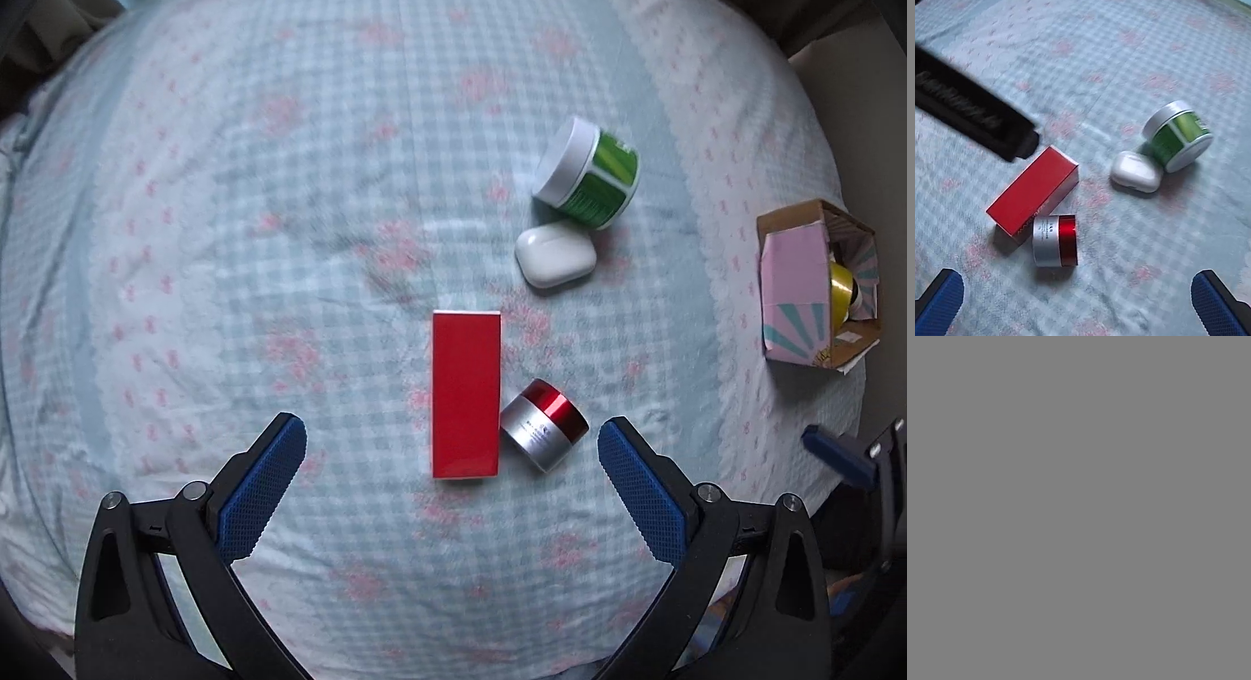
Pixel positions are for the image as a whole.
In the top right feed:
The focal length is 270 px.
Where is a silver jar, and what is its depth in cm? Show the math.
Position in the image: (1055, 246)
Edges: (1055, 215), (1055, 267)
Apparent size = 267 - 215 = 52 px
Real size ≈ 5.1 cm
Distance from the camera = focal length × real size / apparent size = 270 × 5.1 / 52 = 26.5 cm
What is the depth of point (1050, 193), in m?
0.276
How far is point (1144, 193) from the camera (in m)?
0.305
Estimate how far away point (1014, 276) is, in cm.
28.1
